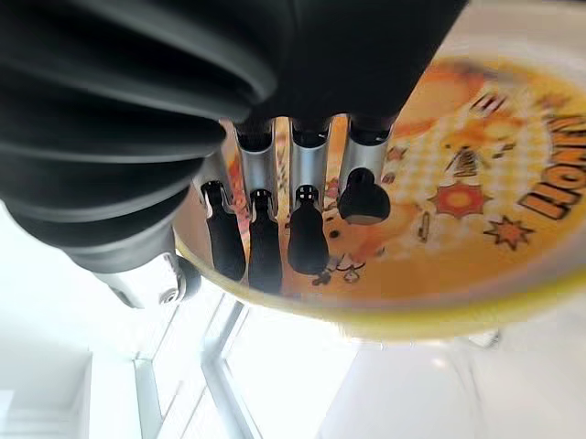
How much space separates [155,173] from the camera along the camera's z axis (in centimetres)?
6.2

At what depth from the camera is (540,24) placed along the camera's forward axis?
0.188m

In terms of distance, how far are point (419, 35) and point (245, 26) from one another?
0.037 m

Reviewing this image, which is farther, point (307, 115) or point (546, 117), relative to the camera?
point (546, 117)

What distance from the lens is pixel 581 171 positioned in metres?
0.139

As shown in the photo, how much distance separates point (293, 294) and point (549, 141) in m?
0.166

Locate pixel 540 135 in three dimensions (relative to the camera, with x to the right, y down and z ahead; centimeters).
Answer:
(14.9, -5.7, 16.4)

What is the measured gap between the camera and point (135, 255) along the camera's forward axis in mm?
79

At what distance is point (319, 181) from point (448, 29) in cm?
7.0

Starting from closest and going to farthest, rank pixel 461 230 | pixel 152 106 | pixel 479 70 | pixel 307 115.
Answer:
pixel 152 106
pixel 307 115
pixel 461 230
pixel 479 70

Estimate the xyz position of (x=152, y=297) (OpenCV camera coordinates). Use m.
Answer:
(-0.044, 0.022, 0.100)

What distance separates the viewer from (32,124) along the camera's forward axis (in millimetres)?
44

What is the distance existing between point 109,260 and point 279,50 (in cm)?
6.4

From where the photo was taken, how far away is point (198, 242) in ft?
0.504

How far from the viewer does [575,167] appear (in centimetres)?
14.3

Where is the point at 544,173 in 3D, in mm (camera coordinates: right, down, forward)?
(139, -32, 151)

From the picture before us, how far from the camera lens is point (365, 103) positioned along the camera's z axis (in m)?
0.082

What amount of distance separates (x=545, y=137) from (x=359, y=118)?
13.6 centimetres

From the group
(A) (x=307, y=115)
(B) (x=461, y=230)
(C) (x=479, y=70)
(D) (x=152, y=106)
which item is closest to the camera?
(D) (x=152, y=106)

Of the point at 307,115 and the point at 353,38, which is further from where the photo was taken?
the point at 307,115

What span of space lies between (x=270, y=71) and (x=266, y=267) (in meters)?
0.081

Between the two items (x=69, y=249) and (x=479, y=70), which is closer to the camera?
(x=69, y=249)

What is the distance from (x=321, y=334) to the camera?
110mm
